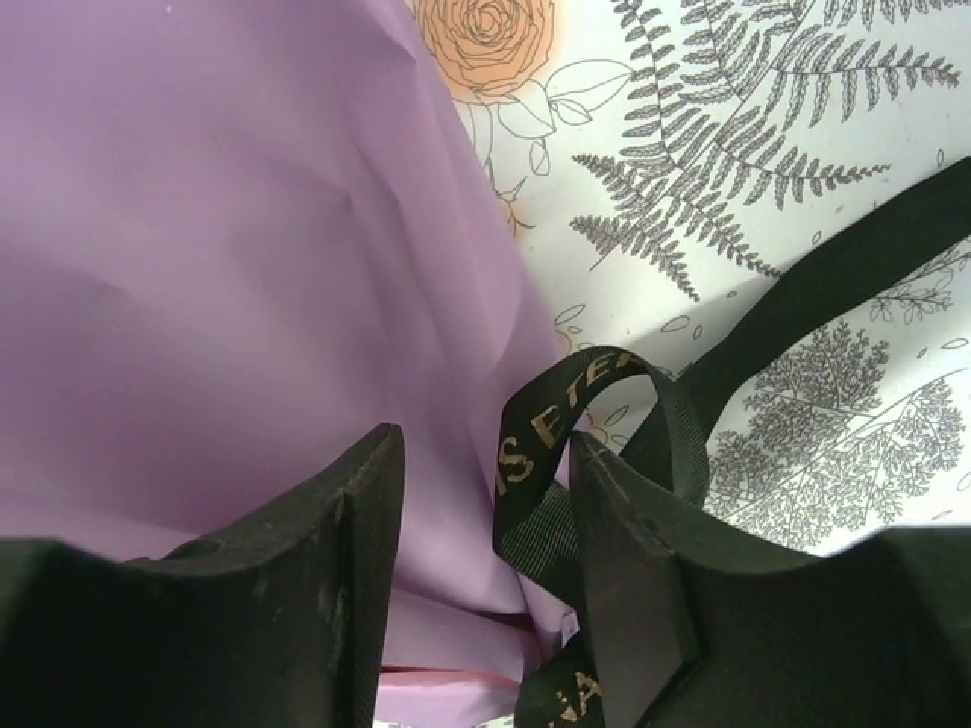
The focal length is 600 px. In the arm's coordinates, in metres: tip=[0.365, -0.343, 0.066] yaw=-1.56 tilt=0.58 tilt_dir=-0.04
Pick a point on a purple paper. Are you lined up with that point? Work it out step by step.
Purple paper: pixel (261, 264)
Going straight down, the gripper lands at: (482, 388)
Gap right in the picture ~ -0.069 m
Gap up in the picture ~ 0.038 m
Picture right, in the arm's axes = (cos(yaw), sin(yaw)) = (cos(-1.56), sin(-1.56)) = (0.011, -1.000)
Picture up, in the arm's axes = (-sin(yaw), cos(yaw)) = (1.000, 0.011)
Move = gap right * picture right + gap up * picture up = -0.069 * (0.011, -1.000) + 0.038 * (1.000, 0.011) = (0.037, 0.069) m
Goal = tip + move = (0.365, -0.343) + (0.037, 0.069) = (0.402, -0.274) m
Length of the move = sqrt(0.037**2 + 0.069**2) = 0.078 m
Lined up (within 0.02 m)? 0.078 >= 0.02, so no
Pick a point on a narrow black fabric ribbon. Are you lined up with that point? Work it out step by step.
Narrow black fabric ribbon: pixel (929, 219)
Going straight down, the gripper lands at: (482, 388)
Gap right in the picture ~ 0.143 m
Gap up in the picture ~ 0.050 m
Picture right, in the arm's axes = (cos(yaw), sin(yaw)) = (cos(-1.56), sin(-1.56)) = (0.011, -1.000)
Picture up, in the arm's axes = (-sin(yaw), cos(yaw)) = (1.000, 0.011)
Move = gap right * picture right + gap up * picture up = 0.143 * (0.011, -1.000) + 0.050 * (1.000, 0.011) = (0.052, -0.142) m
Goal = tip + move = (0.365, -0.343) + (0.052, -0.142) = (0.417, -0.485) m
Length of the move = sqrt(0.052**2 + (-0.142)**2) = 0.151 m
Lined up (within 0.02 m)? 0.151 >= 0.02, so no
